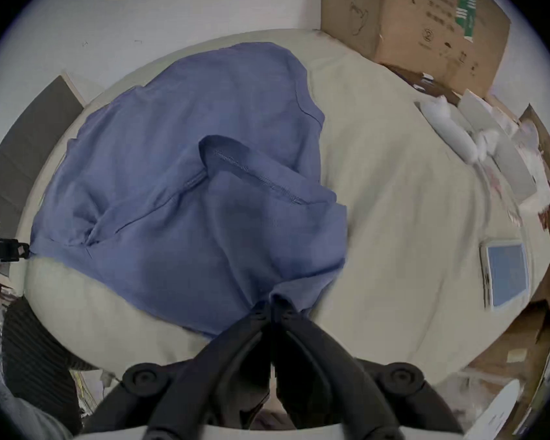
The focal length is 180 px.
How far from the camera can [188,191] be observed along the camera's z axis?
0.16 m

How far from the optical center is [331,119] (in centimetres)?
18.8

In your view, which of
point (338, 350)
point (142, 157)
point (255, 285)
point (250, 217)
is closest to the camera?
point (338, 350)

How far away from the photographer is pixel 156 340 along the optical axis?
0.12 meters

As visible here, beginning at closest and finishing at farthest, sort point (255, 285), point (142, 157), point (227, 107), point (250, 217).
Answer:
1. point (255, 285)
2. point (250, 217)
3. point (142, 157)
4. point (227, 107)

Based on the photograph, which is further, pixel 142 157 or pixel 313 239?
pixel 142 157

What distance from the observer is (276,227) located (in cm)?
14.4

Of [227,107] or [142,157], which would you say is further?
[227,107]

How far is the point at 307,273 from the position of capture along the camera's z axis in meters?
0.13

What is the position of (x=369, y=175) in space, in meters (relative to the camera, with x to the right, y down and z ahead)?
(0.086, -0.042, 0.153)

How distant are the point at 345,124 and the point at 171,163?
198mm

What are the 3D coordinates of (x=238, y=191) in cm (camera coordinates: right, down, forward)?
(-3.2, -2.5, 15.7)

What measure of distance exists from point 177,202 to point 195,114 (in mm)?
130

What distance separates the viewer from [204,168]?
0.17 metres

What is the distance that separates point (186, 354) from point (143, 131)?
26.9cm

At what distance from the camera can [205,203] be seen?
0.16 meters

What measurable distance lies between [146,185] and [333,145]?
200 mm

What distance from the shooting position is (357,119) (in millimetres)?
188

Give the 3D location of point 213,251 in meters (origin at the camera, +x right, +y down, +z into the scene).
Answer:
(-0.050, 0.026, 0.142)

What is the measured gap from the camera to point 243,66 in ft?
0.77

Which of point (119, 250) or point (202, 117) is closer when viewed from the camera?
point (119, 250)

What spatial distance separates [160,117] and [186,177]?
132mm

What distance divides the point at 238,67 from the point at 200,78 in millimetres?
63
